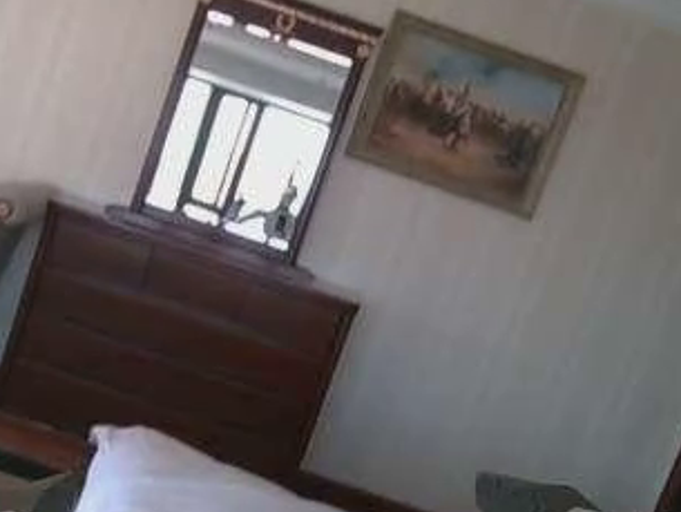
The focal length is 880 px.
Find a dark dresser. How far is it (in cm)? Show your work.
Location: (152, 327)
Edges: (24, 297), (323, 397)
Span in the image = √((323 − 24)² + (397 − 297)²) = 315 px
Real span ≈ 113.7 cm
Depth = focal length × real span / span in the image = 880 × 113.7 / 315 = 317.6 cm
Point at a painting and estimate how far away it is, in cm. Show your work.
Location: (465, 115)
Edges: (372, 82), (557, 147)
Span in the image = √((557 − 372)² + (147 − 82)²) = 196 px
Real span ≈ 79.5 cm
Depth = focal length × real span / span in the image = 880 × 79.5 / 196 = 356.9 cm
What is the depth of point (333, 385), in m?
3.677
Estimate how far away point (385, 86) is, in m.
3.522
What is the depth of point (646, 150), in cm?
355.3
